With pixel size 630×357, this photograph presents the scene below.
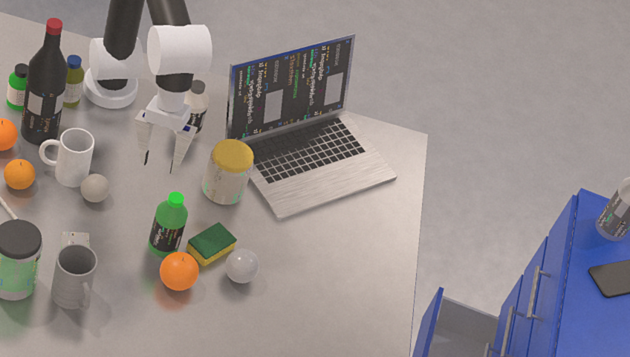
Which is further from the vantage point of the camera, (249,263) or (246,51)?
(246,51)

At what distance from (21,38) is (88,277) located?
0.729 metres

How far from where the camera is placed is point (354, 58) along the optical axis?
12.941 ft

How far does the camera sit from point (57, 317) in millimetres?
2200

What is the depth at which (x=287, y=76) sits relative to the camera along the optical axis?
2.583 m

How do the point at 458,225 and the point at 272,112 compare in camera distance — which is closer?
the point at 272,112

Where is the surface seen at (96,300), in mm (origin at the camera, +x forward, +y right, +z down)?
(2247, -407, 227)

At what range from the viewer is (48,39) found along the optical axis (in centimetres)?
228.2

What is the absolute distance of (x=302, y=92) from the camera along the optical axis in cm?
263.7

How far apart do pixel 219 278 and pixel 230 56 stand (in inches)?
61.13

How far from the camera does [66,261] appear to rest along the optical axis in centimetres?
221.7

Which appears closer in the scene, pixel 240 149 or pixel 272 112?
pixel 240 149

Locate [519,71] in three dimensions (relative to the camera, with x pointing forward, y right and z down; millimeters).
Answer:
(4131, 702, -368)

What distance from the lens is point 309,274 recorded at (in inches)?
95.34

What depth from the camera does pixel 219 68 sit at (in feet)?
12.283

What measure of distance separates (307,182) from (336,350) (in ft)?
1.365

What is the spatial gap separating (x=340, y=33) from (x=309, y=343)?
6.167 ft
